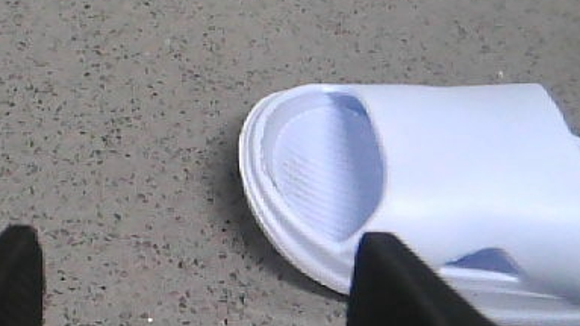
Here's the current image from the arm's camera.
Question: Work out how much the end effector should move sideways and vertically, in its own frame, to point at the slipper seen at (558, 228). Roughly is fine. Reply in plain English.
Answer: The gripper should go 13 centimetres right and 7 centimetres down.

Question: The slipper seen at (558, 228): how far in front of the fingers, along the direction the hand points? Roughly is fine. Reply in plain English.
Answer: I'd say 13 centimetres.

